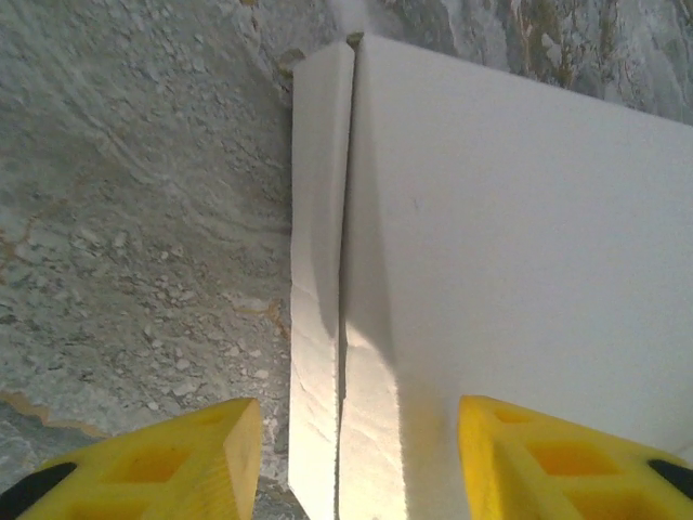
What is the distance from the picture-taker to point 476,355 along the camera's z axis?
113mm

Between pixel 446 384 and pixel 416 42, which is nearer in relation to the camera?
pixel 446 384

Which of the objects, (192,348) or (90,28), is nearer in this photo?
(90,28)

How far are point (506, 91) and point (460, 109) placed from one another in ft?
0.068

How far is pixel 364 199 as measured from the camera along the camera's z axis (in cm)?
9.8

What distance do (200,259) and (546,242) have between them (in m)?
0.101

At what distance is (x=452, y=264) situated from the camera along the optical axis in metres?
0.108

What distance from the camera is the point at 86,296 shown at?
102 mm

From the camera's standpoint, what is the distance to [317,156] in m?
0.106

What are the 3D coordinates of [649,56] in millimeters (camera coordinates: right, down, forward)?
(152, -104, 215)

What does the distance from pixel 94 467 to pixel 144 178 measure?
6.6 centimetres

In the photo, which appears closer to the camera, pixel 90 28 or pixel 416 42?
pixel 90 28

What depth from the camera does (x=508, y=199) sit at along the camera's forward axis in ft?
0.393

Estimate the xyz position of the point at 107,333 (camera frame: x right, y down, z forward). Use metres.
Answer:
(-0.062, 0.018, 0.106)

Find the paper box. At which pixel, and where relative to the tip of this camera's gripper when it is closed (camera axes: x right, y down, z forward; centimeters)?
[509, 249], offset (4.3, -3.8, 2.8)

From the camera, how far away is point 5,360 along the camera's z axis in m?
0.096

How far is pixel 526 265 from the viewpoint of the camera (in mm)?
125
